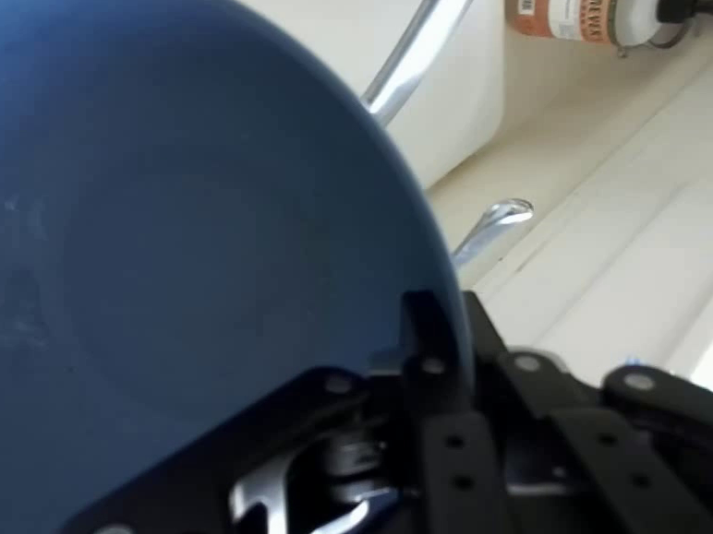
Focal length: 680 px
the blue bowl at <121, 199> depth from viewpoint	7.9 in.
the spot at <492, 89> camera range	24.7 in.
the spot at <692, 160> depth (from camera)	26.6 in.
